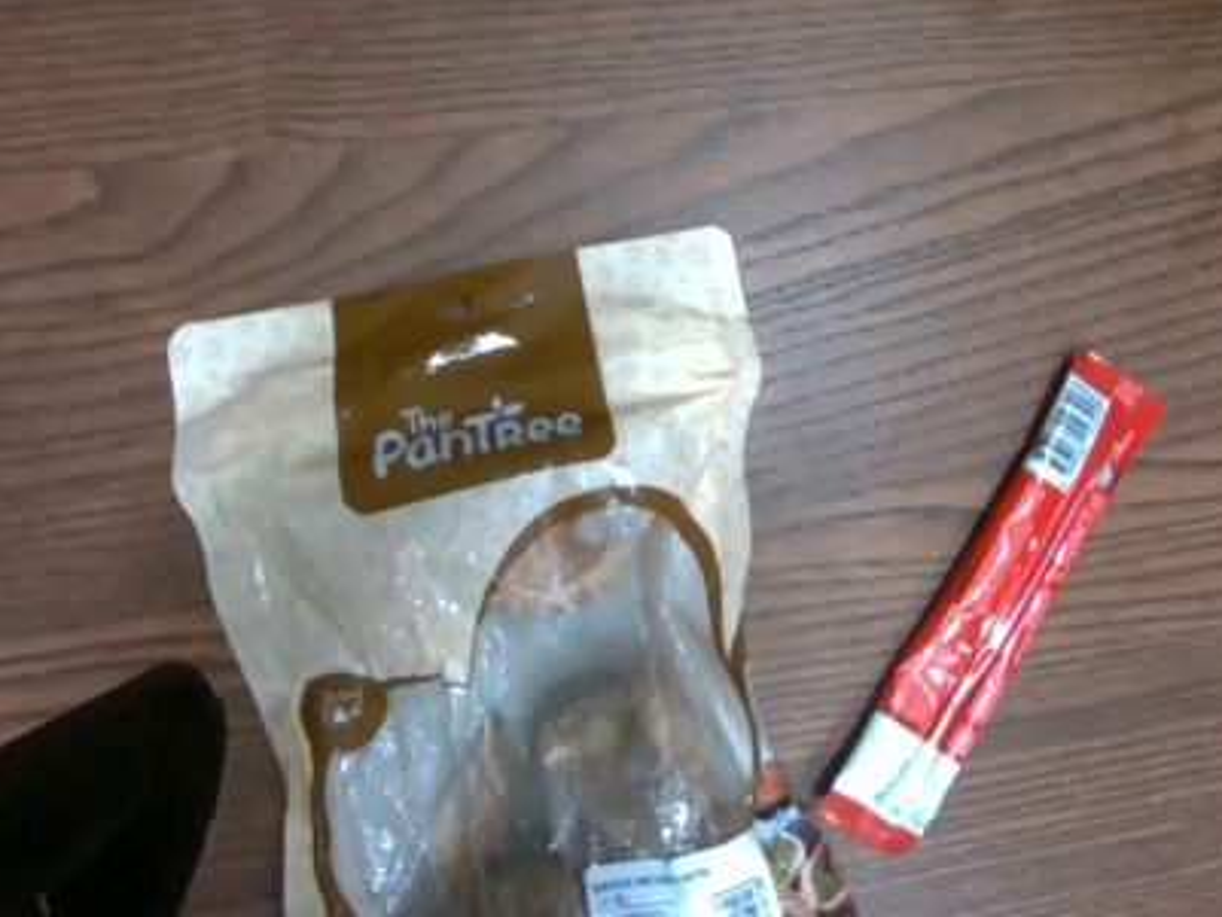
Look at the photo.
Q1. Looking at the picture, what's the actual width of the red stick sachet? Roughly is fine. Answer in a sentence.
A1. A gripper closing on the red stick sachet needs an opening of about 3 centimetres.

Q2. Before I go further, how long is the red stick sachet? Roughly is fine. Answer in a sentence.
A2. The longest visible dimension of the red stick sachet is 16 centimetres.

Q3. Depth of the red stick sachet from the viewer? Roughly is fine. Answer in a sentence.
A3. Relative to the camera, the red stick sachet sits at a depth of 29 centimetres.

